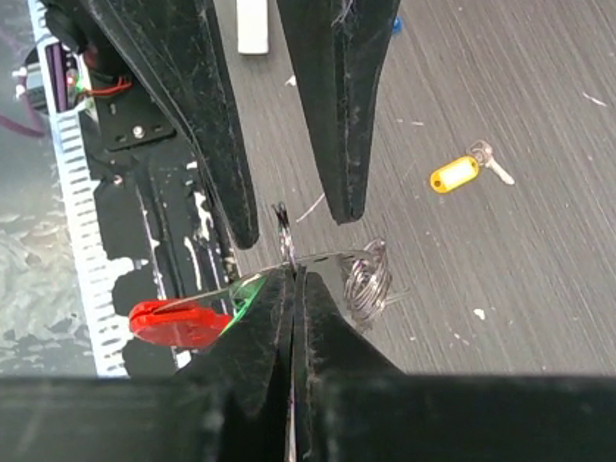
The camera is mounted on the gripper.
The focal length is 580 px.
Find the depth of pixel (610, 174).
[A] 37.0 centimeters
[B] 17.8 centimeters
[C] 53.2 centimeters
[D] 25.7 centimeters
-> [C]
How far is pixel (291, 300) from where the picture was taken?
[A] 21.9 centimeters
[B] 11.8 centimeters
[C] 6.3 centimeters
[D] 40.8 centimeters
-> [B]
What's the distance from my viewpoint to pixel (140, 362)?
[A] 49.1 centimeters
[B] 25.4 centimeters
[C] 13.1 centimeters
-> [A]
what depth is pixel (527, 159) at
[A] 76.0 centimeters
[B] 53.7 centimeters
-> [B]
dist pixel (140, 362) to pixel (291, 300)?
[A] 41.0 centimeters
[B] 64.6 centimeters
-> [A]
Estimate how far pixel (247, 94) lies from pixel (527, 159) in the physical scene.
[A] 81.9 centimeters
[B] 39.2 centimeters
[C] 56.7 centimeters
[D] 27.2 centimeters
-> [D]
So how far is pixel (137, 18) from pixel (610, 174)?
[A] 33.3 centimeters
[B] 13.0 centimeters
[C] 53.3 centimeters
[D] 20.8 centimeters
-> [C]
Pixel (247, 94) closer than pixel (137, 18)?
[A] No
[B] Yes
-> [A]
